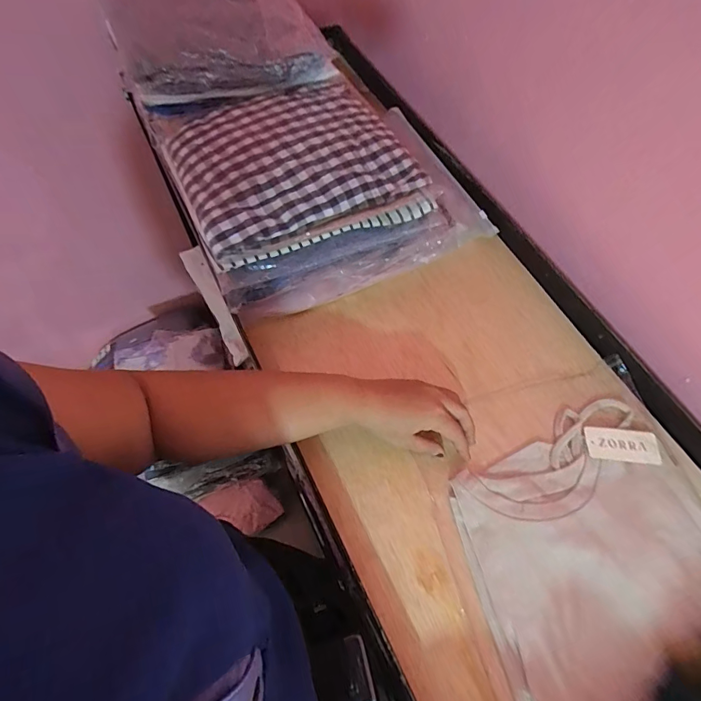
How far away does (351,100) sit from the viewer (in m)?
0.536

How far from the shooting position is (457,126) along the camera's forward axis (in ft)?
2.606

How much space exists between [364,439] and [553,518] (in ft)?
0.680

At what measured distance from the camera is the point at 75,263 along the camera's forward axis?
1028 mm

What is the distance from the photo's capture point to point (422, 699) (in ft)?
1.179

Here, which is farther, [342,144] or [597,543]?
[342,144]

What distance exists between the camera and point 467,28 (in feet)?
2.062

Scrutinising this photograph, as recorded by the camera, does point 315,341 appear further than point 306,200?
Yes

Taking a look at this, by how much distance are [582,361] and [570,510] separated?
0.628 feet

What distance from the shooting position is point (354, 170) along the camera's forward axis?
1.572 ft

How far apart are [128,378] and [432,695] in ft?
1.243

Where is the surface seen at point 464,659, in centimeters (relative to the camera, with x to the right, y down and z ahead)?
(10.2, 27.7, 36.9)

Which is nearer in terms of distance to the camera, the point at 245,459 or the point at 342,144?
the point at 342,144

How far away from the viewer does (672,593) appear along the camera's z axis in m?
0.378

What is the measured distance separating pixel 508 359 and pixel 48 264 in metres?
1.073

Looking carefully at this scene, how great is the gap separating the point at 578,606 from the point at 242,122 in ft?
2.043

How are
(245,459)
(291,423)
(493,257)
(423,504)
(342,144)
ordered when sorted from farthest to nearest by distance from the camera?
(245,459)
(493,257)
(342,144)
(423,504)
(291,423)

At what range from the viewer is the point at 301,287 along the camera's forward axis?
0.512 meters

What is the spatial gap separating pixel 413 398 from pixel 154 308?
42.65 inches

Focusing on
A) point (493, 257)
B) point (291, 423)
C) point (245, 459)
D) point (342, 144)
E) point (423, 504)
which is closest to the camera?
point (291, 423)

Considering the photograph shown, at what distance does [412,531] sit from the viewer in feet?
1.375

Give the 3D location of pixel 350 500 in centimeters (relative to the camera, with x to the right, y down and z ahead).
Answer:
(0.0, 15.9, 43.6)

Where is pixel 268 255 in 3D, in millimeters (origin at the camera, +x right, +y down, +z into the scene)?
(-93, -108, 465)
